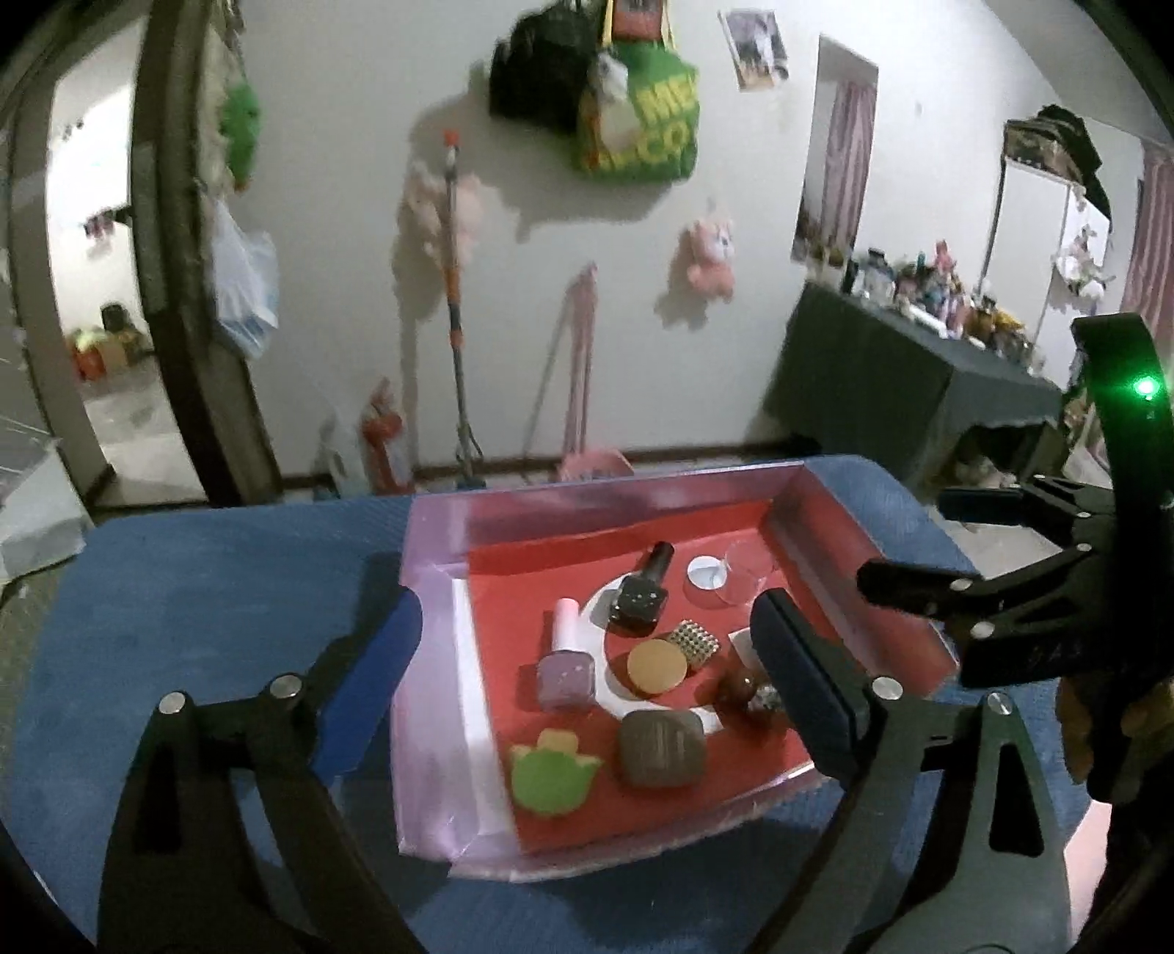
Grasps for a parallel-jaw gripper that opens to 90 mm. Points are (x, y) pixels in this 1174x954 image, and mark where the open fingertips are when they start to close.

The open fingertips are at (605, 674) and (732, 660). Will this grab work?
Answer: Yes

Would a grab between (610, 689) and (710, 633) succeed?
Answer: Yes

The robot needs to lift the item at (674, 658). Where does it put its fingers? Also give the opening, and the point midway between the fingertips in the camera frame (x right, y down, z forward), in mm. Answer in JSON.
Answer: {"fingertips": [[611, 676], [723, 652]], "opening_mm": 79, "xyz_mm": [57, 128, 272]}

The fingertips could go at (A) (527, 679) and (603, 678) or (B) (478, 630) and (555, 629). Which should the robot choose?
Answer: A

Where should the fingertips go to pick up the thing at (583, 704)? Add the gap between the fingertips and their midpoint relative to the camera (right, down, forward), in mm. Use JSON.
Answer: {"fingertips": [[553, 602], [564, 720]], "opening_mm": 89, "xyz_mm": [-16, 122, 273]}

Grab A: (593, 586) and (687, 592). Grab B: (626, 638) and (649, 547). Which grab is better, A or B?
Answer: A

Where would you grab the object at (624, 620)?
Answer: [[608, 580], [682, 609]]

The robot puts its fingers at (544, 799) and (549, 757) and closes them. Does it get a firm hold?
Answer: No

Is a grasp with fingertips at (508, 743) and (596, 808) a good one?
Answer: Yes

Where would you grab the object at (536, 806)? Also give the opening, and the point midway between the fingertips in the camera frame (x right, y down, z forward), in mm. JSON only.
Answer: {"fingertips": [[491, 771], [616, 781]], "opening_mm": 68, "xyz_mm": [-16, 168, 203]}

